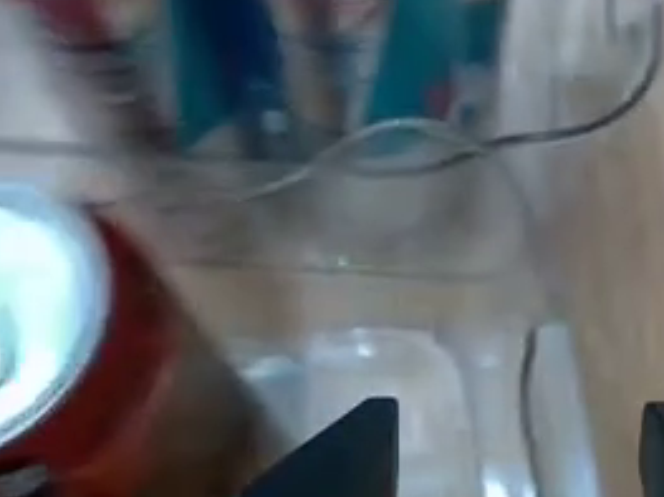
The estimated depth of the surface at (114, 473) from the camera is 171mm.
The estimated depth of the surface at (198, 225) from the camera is 299mm.
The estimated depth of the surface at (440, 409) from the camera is 263mm.
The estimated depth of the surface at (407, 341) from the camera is 273mm.
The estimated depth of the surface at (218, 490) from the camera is 242mm.
